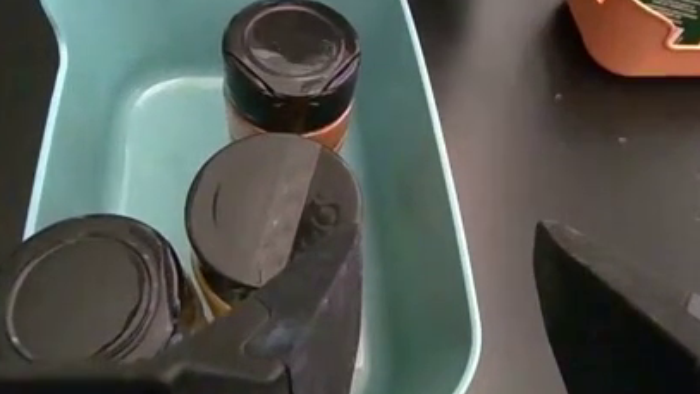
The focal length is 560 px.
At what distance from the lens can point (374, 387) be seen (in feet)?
0.760

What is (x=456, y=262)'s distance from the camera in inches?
7.18

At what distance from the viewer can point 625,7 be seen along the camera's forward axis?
29.0 centimetres

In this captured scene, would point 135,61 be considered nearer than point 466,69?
Yes

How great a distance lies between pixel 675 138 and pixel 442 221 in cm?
20.3

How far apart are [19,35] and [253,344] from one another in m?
0.305

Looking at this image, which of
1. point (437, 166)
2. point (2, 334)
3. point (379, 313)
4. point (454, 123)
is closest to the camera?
point (2, 334)

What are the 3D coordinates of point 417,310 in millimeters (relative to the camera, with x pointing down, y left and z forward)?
(43, -26, 217)

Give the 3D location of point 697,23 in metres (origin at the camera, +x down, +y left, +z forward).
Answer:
(-0.100, -0.202, 0.305)

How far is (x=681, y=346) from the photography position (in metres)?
0.060

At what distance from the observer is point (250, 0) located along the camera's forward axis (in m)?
0.267

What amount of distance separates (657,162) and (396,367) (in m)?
0.193

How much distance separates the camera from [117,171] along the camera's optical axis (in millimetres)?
265

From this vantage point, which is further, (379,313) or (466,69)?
(466,69)

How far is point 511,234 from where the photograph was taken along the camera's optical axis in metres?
0.275

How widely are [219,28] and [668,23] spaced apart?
231 mm

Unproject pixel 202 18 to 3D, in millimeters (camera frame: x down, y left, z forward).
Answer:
(-87, 71, 271)

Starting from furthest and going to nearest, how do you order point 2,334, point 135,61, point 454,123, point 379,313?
1. point 454,123
2. point 135,61
3. point 379,313
4. point 2,334

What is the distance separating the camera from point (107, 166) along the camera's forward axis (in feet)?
0.851

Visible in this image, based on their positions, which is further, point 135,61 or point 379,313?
point 135,61

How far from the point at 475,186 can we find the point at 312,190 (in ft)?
0.523

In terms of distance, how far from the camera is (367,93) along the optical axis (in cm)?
27.7

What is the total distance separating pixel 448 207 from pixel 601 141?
0.164 metres
